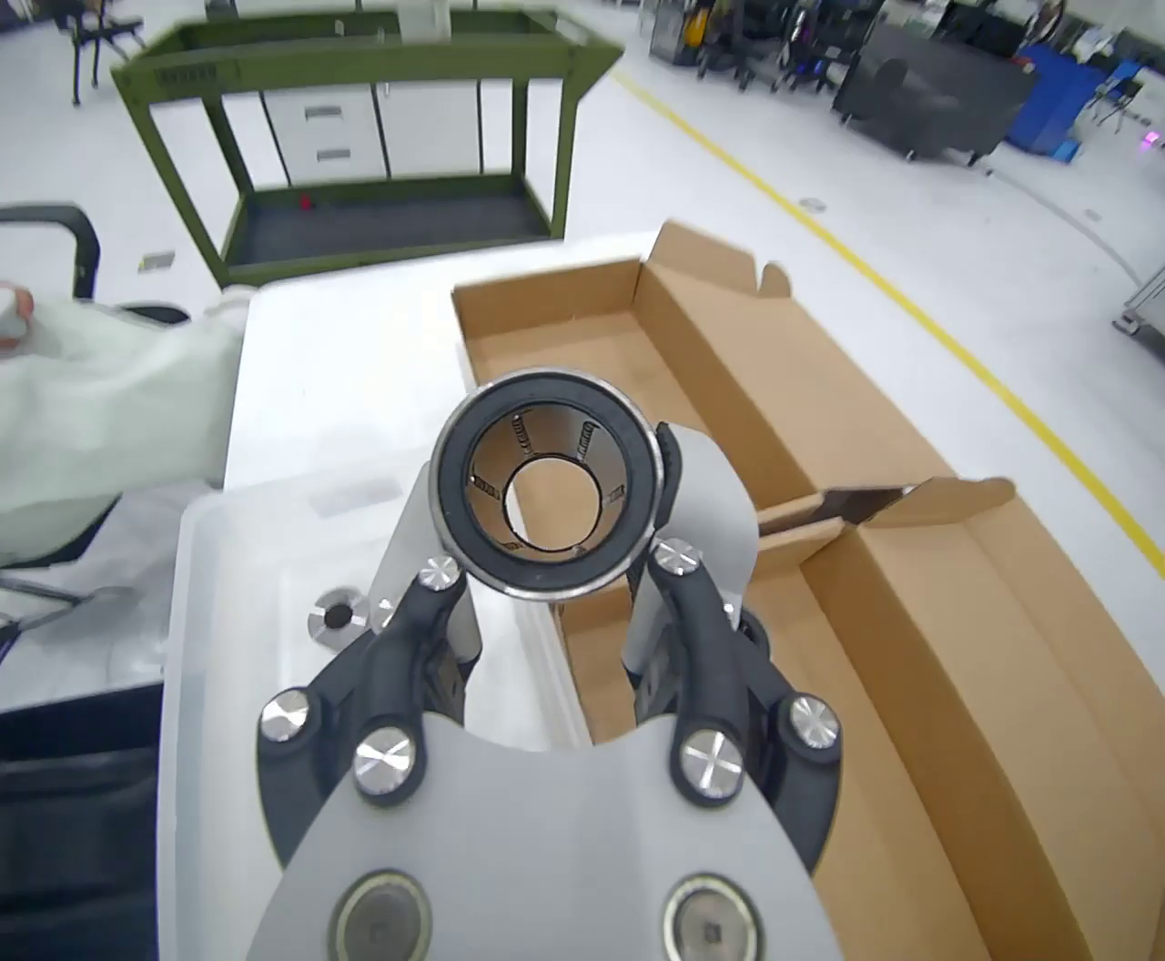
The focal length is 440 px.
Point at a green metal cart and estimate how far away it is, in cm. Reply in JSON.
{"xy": [297, 228], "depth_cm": 91.7}
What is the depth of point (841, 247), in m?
1.83
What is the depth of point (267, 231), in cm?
90.3
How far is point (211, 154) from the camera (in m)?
1.95
